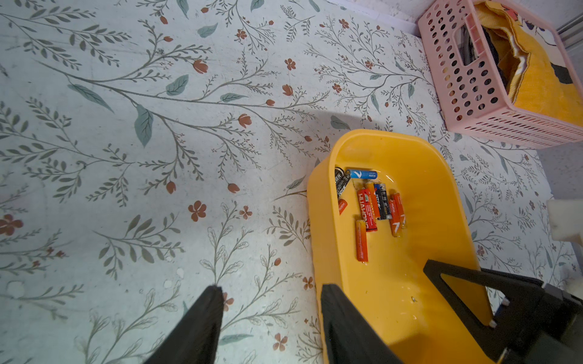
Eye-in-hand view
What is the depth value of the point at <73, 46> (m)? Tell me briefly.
0.188 metres or so.
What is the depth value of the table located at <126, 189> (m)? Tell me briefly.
0.175 metres or so.
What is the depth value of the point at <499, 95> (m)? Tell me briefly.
0.291 metres or so.
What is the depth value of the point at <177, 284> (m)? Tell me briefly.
0.170 metres or so.
